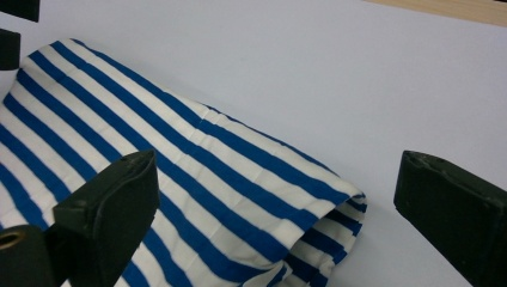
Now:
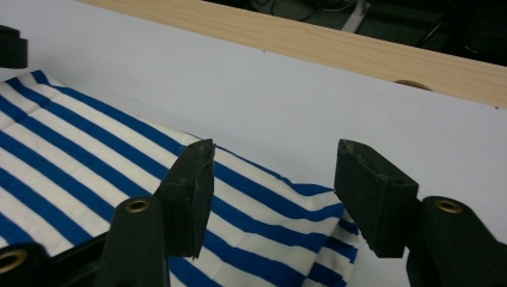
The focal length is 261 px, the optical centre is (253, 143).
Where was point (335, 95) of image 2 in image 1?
[394, 26]
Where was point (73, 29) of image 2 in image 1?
out of view
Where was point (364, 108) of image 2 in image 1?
[420, 35]
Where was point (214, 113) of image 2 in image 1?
[290, 36]
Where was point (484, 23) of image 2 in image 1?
out of view
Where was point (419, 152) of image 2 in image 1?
[469, 66]
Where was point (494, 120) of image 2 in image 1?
out of view
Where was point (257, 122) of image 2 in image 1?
[327, 43]
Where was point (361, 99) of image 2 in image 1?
[418, 29]
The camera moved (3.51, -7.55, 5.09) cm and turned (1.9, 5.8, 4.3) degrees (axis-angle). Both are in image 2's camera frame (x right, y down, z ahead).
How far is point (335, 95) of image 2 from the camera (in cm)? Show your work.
Same point in image 1: (394, 26)
Lens distortion: small
Corrected for the turn = (394, 26) rotated by (-1.9, -5.8, -4.3) degrees = (352, 33)
Shift in y = 33 - 95 = -62 px
Pixels from centre = 33 - 143 = -110 px
Depth = (focal length * move down - pixels from centre * move ahead) / shift = (261 * (-7.55) - (-110) * 5.09) / (-62) = (-1970.55 - (-559.9)) / (-62) = -1410.65 / (-62) = 22.8 cm
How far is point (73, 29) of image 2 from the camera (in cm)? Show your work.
Same point in image 1: out of view, so can't triangulate
Estimated depth ≈ 30.7 cm
